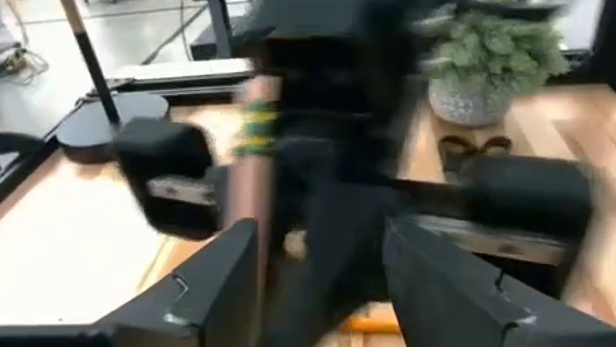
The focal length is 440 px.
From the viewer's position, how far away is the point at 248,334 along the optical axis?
3.42 inches

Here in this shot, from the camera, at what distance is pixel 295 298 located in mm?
131

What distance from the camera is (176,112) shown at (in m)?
0.650

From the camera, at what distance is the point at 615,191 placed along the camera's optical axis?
1.354 feet

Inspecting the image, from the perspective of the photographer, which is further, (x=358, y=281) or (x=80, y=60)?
(x=80, y=60)

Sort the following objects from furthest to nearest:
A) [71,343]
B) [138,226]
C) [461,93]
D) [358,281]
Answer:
[461,93], [138,226], [358,281], [71,343]

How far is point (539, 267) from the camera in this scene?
5.84 inches

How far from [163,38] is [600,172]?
12.653ft

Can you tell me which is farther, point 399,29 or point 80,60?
point 80,60

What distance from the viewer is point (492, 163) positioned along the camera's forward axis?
157mm

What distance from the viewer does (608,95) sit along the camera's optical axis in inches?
21.89

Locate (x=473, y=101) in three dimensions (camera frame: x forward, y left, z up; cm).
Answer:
(49.2, -18.3, 8.0)

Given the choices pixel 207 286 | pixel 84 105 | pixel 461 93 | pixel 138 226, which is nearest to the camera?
pixel 207 286

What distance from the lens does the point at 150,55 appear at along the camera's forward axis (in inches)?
137.31

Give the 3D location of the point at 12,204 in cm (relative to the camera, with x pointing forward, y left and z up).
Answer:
(49.9, 34.7, -3.7)

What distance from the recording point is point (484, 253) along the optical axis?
5.86 inches

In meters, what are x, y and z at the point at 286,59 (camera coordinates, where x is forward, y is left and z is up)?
(0.157, 0.008, 0.041)

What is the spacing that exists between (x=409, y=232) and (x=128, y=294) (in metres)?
0.338

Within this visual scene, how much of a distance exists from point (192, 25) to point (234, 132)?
3802 millimetres

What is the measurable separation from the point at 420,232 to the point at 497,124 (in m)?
0.480

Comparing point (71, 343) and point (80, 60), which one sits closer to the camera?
point (71, 343)

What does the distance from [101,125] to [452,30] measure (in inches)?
17.99

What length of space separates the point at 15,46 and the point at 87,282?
13.578 ft
